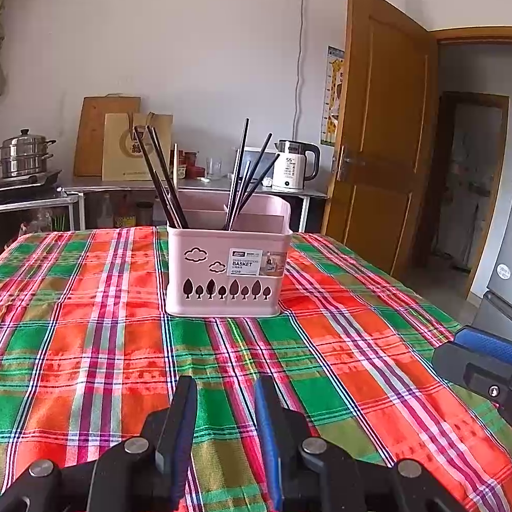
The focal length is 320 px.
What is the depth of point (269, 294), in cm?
39.5
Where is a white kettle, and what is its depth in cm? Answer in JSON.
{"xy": [290, 176], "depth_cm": 131.4}
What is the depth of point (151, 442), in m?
0.081
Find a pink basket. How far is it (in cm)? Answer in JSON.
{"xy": [222, 274], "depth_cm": 37.2}
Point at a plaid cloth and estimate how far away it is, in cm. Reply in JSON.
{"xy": [53, 359], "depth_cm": 28.3}
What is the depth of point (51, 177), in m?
1.168
